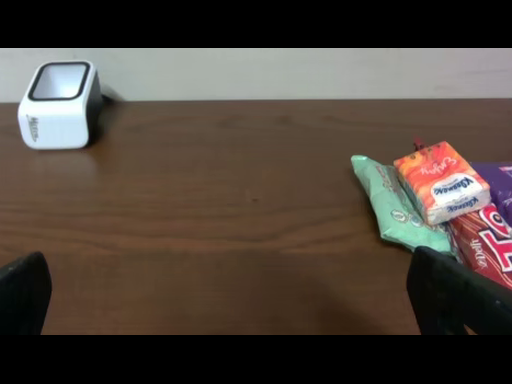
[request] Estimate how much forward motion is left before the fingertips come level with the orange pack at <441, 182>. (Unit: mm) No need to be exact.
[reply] approx. 205 millimeters
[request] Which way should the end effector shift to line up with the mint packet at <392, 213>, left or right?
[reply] right
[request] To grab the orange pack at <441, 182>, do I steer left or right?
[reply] right
